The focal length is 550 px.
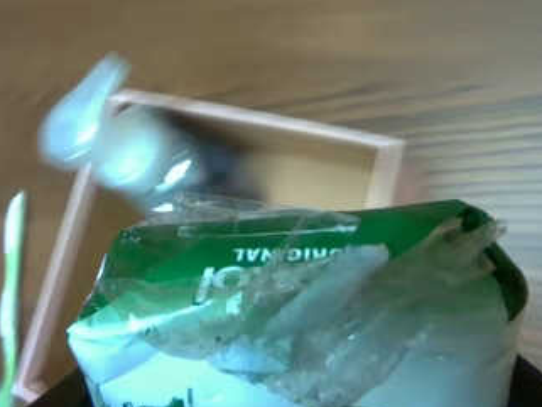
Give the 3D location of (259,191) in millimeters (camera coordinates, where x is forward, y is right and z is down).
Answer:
(404, -8, -9)

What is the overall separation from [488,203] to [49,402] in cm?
31.8

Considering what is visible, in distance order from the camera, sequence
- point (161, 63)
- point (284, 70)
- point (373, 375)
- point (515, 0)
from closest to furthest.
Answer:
point (373, 375), point (515, 0), point (284, 70), point (161, 63)

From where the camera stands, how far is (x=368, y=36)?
390 millimetres

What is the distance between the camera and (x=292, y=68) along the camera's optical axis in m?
0.41

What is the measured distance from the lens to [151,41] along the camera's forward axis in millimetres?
470

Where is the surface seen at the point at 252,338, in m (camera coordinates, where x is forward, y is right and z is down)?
(0.065, -0.002, 0.015)

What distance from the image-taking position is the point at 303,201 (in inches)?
15.31

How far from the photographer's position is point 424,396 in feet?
0.21

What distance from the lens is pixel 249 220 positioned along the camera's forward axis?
7.9cm

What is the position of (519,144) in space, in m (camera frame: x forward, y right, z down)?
(0.338, 0.159, -0.038)

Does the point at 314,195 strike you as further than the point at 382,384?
Yes

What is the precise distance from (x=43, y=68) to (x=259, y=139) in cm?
24.6

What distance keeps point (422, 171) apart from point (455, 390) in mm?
308

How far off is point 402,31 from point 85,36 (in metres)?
0.29

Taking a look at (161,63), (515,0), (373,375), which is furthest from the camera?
(161,63)

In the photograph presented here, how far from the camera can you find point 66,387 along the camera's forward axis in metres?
0.07

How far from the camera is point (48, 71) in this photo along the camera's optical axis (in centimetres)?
51.1

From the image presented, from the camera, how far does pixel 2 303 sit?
1.593 feet

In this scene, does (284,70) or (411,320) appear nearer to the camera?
(411,320)

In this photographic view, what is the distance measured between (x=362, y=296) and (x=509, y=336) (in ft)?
0.06

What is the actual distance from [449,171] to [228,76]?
0.618 ft

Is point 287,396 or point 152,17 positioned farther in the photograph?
point 152,17
